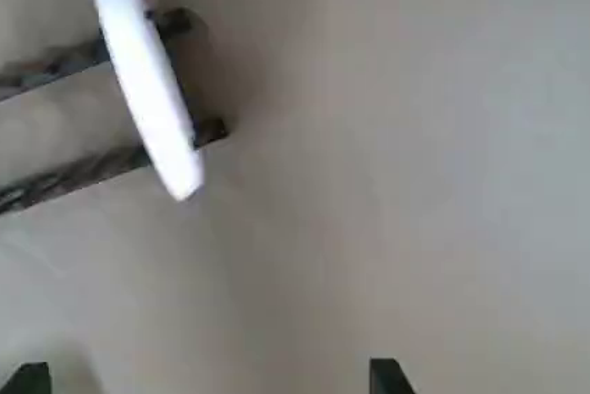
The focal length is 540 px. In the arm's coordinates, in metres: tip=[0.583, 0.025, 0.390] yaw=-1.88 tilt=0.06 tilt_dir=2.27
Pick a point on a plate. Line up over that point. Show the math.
Plate: at (149, 85)
Where the gripper would land: (250, 166)
Gap right in the picture ≈ -0.059 m
Gap up in the picture ≈ 0.080 m
Picture right, in the arm's axes = (cos(yaw), sin(yaw)) = (cos(-1.88), sin(-1.88)) = (-0.304, -0.953)
Picture up, in the arm's axes = (-sin(yaw), cos(yaw)) = (0.953, -0.304)
Move = gap right * picture right + gap up * picture up = -0.059 * (-0.304, -0.953) + 0.080 * (0.953, -0.304) = (0.094, 0.032) m
Goal = tip + move = (0.583, 0.025) + (0.094, 0.032) = (0.677, 0.057) m
Length of the move = sqrt(0.094^2 + 0.032^2) = 0.099 m
Already lined up (within 0.02 m)? 0.099 >= 0.02, so no
